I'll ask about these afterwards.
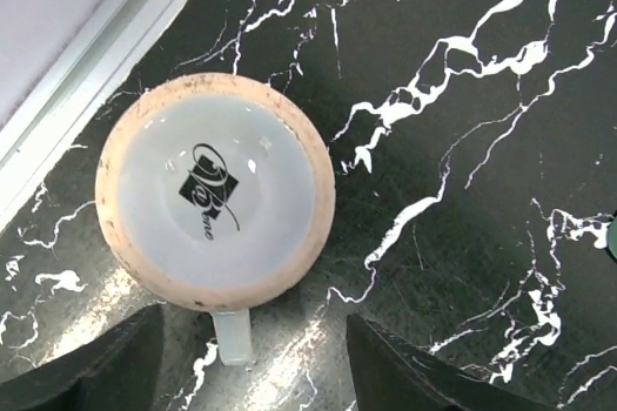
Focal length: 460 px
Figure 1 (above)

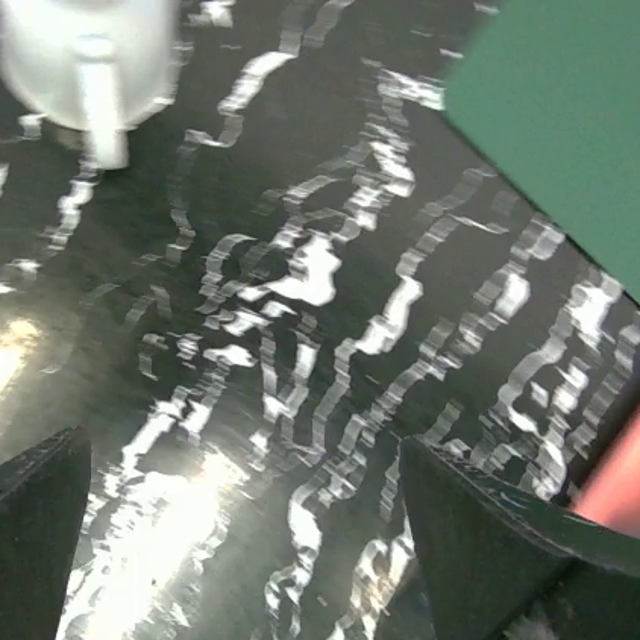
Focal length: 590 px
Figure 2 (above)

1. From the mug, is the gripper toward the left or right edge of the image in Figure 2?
Right.
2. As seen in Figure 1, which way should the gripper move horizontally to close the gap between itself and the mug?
Left.
